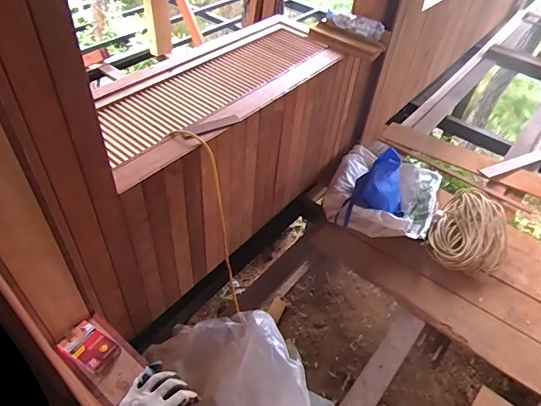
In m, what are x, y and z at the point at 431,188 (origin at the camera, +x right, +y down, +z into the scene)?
(0.761, -0.066, 1.938)

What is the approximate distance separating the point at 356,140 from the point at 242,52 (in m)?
0.723

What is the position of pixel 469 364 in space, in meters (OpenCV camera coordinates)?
(1.136, 0.921, 2.346)

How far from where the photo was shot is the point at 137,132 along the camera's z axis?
68.38 inches

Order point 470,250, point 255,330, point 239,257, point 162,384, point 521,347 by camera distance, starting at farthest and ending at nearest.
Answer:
point 239,257
point 470,250
point 521,347
point 255,330
point 162,384

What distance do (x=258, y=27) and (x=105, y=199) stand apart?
5.148 feet

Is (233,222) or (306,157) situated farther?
(306,157)

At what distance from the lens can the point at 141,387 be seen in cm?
65.3

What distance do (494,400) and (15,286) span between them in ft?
4.787

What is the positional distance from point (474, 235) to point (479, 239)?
0.103ft

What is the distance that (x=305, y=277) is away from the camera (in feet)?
8.895

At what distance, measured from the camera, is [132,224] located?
3.566 feet

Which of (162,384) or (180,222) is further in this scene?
(180,222)

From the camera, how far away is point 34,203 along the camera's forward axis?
54.2cm

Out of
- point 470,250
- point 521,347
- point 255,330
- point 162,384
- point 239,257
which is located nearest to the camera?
point 162,384

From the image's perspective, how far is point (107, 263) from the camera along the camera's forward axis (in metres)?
1.078

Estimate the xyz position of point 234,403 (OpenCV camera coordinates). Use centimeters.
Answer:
(-10.3, 57.0, 116.8)

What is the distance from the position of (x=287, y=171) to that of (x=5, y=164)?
125.8 centimetres

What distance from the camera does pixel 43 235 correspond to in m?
0.576

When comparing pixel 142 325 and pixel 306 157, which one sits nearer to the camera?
pixel 142 325

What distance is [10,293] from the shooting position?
0.602m

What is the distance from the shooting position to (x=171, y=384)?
0.664 meters

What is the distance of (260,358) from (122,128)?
3.481ft
